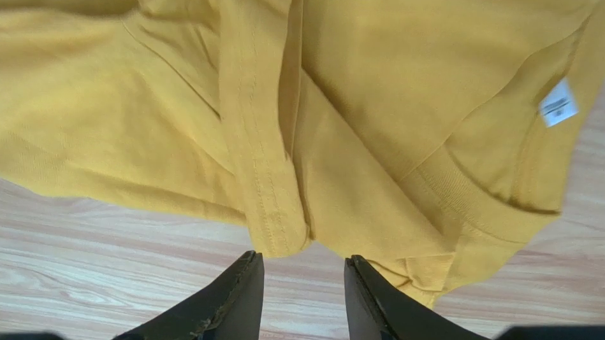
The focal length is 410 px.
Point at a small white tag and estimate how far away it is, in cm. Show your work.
Location: (558, 103)
Edge pixels: (550, 91), (564, 120)
Size in the image = sqrt((564 - 550)**2 + (120 - 91)**2) = 32 px
Physical size ~ 1.5 cm
Distance from the camera = focal length * physical size / size in the image = 410 * 1.5 / 32 = 19.2 cm
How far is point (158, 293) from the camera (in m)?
0.285
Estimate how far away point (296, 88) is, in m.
0.188
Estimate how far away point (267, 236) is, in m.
0.213
